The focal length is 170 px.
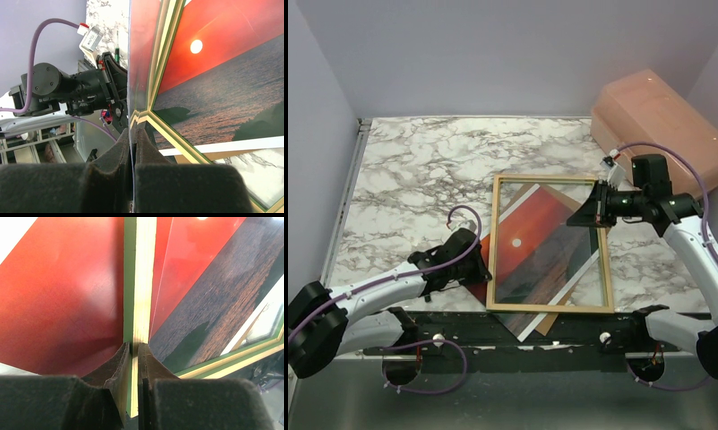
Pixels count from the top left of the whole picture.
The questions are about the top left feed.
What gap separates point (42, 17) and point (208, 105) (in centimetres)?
66.0

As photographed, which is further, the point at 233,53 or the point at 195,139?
the point at 195,139

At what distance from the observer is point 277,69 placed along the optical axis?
237 millimetres

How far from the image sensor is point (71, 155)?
2.634 m

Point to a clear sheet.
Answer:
(138, 53)

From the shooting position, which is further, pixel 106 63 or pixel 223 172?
pixel 106 63

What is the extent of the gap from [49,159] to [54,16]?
9.069 ft

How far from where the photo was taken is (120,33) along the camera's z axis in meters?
0.512

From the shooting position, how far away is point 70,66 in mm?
790

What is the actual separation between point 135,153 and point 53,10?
0.745m

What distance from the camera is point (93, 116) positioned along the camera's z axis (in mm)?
773

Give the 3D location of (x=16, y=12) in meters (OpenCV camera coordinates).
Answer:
(-0.425, -0.320, 0.579)

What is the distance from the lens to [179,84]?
1.223 ft

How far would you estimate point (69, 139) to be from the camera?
109.85 inches

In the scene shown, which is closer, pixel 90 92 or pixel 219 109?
pixel 219 109

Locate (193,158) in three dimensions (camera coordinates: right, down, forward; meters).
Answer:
(0.104, 0.105, 0.358)

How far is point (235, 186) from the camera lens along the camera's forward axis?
1.19 inches
